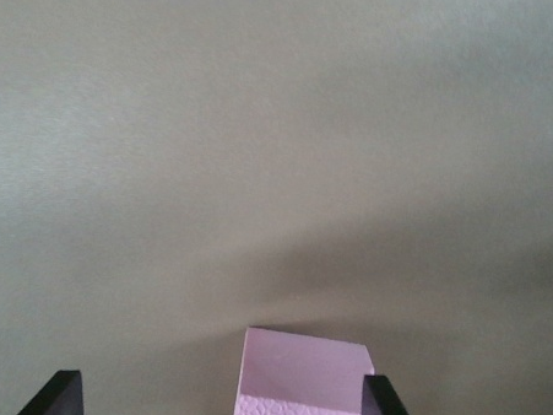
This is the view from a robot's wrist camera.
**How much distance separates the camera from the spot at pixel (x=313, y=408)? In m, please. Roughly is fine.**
Roughly 0.18 meters.

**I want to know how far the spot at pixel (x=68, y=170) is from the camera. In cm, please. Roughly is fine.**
The spot at pixel (x=68, y=170) sits about 22 centimeters away.

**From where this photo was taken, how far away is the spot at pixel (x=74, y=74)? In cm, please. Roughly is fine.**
Roughly 21 centimeters.

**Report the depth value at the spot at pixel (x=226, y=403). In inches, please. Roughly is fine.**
It's about 10 inches away.

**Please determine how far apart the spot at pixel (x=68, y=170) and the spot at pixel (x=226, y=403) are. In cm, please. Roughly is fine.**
The distance is about 14 centimeters.

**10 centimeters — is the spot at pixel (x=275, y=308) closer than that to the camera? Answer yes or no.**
no

